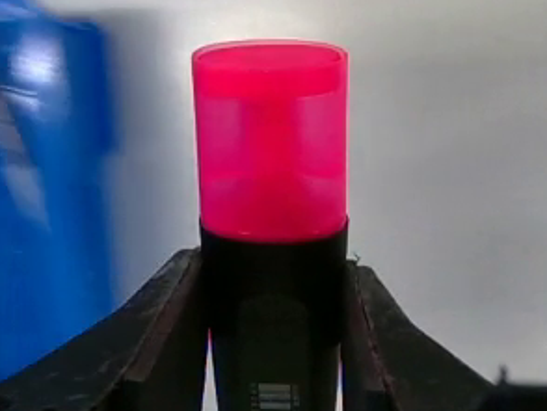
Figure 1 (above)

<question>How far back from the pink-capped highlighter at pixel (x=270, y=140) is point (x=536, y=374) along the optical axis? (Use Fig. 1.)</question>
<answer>Point (x=536, y=374) is farther by 20.1 centimeters.</answer>
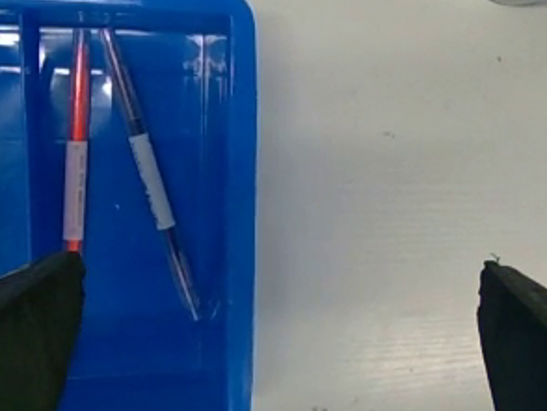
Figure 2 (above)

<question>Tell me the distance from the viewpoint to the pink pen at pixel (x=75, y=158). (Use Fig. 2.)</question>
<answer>Close to 35.7 centimeters.</answer>
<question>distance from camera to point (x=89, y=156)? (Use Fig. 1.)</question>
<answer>Estimated at 27.9 centimeters.</answer>
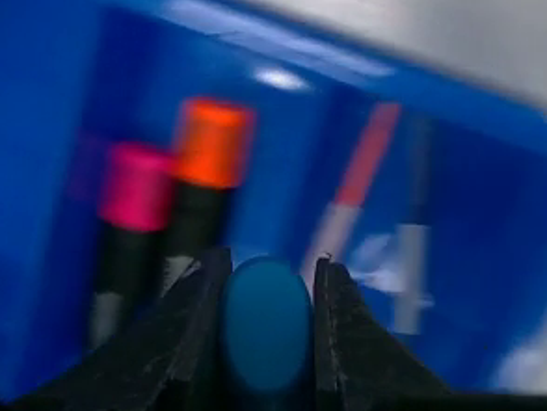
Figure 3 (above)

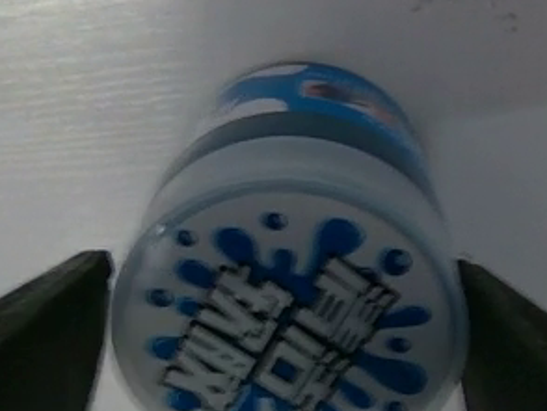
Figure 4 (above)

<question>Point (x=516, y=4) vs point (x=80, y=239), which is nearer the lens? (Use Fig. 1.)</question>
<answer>It's point (x=80, y=239).</answer>
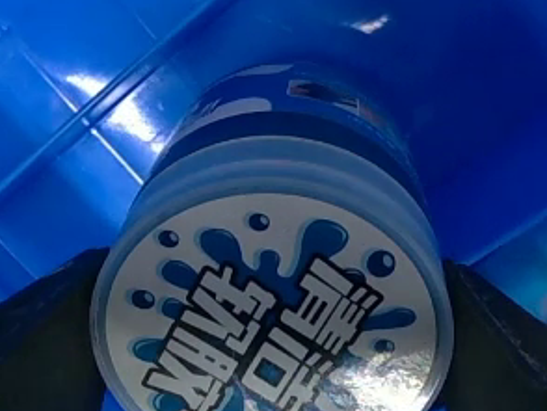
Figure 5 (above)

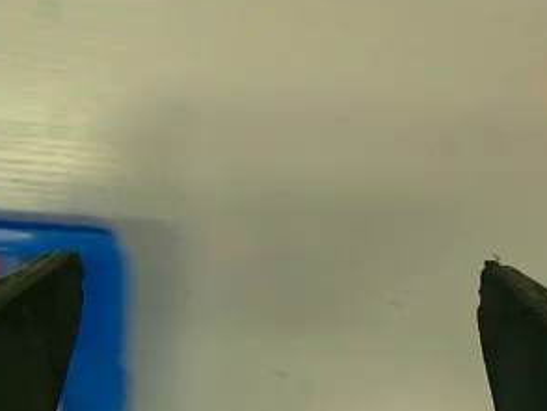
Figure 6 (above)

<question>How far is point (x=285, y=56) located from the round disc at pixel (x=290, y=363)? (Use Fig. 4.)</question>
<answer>Estimated: 8.0 centimeters.</answer>
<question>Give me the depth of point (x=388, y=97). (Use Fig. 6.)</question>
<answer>Its depth is about 41.4 centimeters.</answer>
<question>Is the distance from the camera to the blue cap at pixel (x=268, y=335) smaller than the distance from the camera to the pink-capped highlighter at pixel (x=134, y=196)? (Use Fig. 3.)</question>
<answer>yes</answer>
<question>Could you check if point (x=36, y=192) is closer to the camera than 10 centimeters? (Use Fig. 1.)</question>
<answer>no</answer>
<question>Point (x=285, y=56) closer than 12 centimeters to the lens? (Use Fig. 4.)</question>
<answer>no</answer>
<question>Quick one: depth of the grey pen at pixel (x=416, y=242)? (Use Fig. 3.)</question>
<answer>29.9 centimeters, roughly.</answer>
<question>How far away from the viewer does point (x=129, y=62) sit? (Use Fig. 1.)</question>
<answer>It's about 30.9 centimeters away.</answer>
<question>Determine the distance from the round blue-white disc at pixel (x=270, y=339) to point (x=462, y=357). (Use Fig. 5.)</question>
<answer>roughly 3.3 centimeters</answer>
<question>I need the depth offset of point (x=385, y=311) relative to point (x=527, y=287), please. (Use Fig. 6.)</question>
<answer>By about 30.1 centimeters.</answer>
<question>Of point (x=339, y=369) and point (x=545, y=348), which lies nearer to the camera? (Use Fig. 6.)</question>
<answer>Closer: point (x=545, y=348)</answer>
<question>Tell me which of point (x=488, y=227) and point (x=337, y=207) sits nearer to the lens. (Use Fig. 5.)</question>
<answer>Point (x=337, y=207) is closer.</answer>
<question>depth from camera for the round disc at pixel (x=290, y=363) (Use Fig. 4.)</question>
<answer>Approximately 13.0 centimeters.</answer>
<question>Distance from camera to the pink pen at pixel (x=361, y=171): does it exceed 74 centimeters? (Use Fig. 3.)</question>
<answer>no</answer>
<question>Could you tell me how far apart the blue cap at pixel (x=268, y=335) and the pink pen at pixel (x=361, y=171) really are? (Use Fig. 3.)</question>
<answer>~20.4 centimeters</answer>
